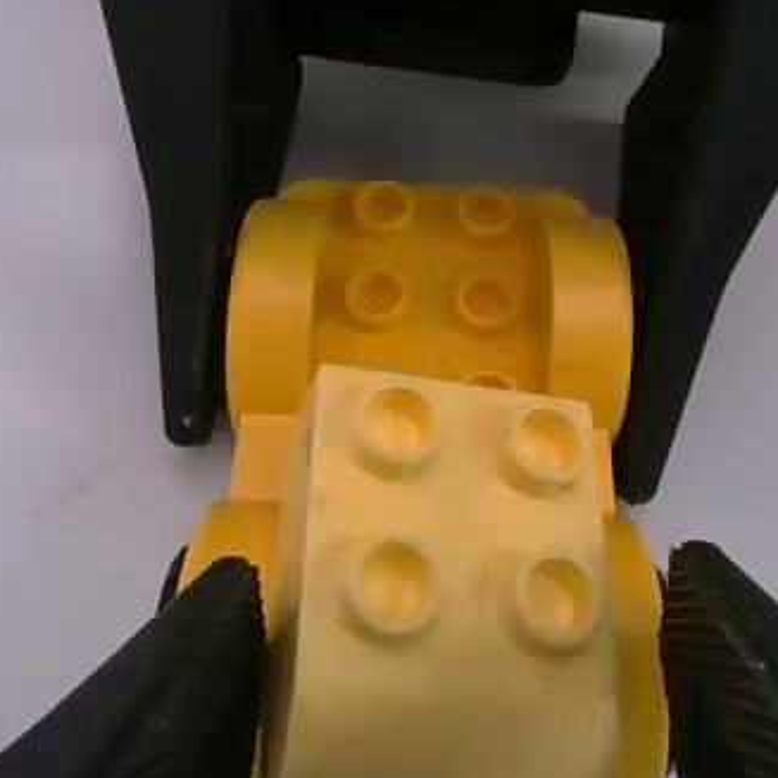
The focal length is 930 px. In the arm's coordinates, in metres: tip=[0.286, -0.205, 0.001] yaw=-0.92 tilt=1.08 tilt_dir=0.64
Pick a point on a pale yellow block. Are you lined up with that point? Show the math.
Pale yellow block: at (436, 688)
Where the gripper would land, going straight down: (465, 602)
Gap right in the image ≈ -0.003 m
Gap up in the image ≈ -0.009 m
Image right, in the arm's axes = (cos(yaw), sin(yaw)) = (cos(-0.92), sin(-0.92)) = (0.606, -0.796)
Image up, in the arm's axes = (-sin(yaw), cos(yaw)) = (0.796, 0.606)
Move = gap right × image right + gap up × image up = -0.003 × (0.606, -0.796) + (-0.009) × (0.796, 0.606) = (-0.009, -0.003) m
Goal = tip + move = (0.286, -0.205) + (-0.009, -0.003) = (0.277, -0.208) m
Distance to move = √((-0.009)² + (-0.003)²) = 0.009 m
Lined up (within 0.02 m)? 0.009 < 0.02, so yes
